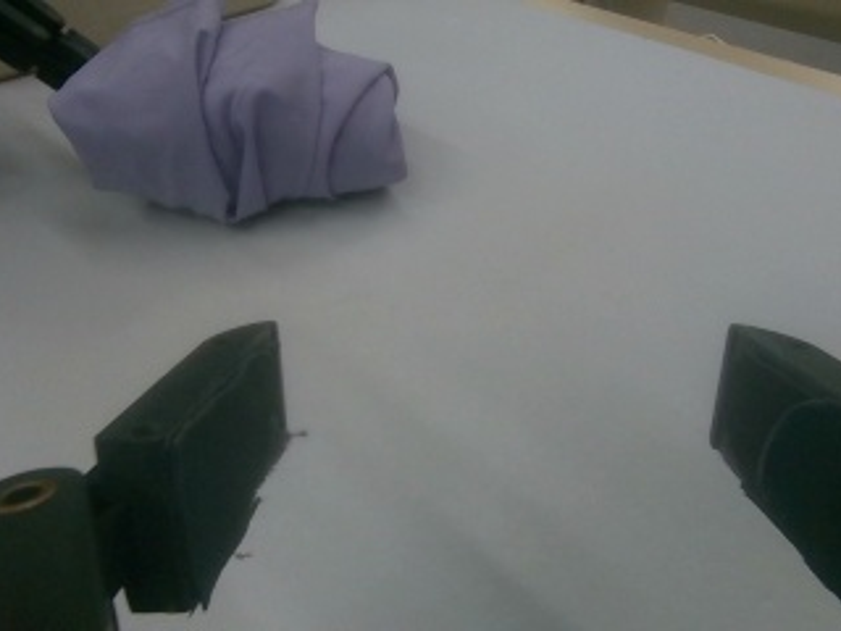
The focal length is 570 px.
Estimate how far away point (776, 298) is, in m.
0.228
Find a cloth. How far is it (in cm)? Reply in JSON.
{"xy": [224, 119], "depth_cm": 22.1}
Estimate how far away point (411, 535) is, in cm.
15.9
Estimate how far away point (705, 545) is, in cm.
15.8
